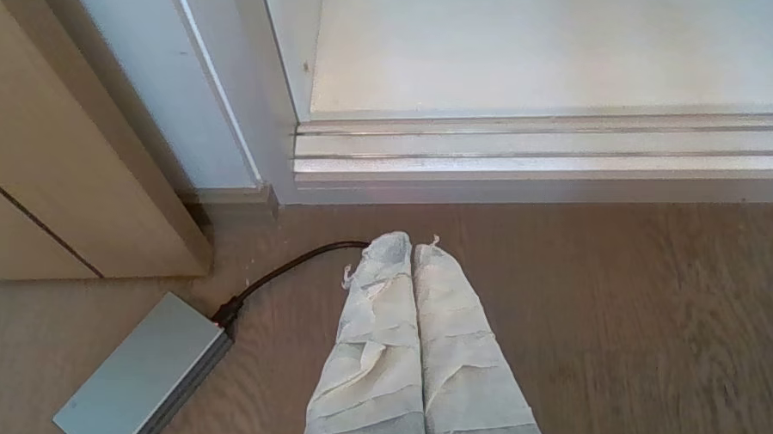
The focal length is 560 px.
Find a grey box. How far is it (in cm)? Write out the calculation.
Position in the image: (113, 418)
Edges: (112, 353), (175, 411)
Apparent size = √((175 − 112)² + (411 − 353)²) = 86 px
Physical size ≈ 10.8 cm
Depth = focal length × physical size ÷ apparent size = 560 × 10.8 ÷ 86 = 70.3 cm
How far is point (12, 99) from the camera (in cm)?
45.5
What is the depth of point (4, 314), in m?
0.806
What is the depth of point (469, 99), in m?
0.808
